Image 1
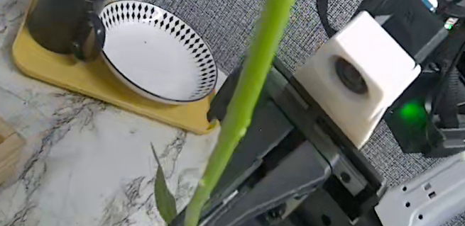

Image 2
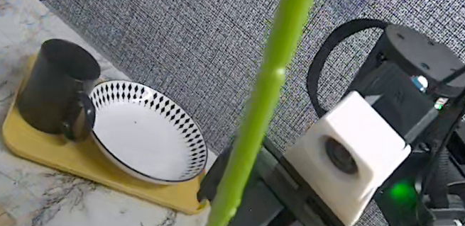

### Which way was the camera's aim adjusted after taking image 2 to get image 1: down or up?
Down.

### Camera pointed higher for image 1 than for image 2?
No.

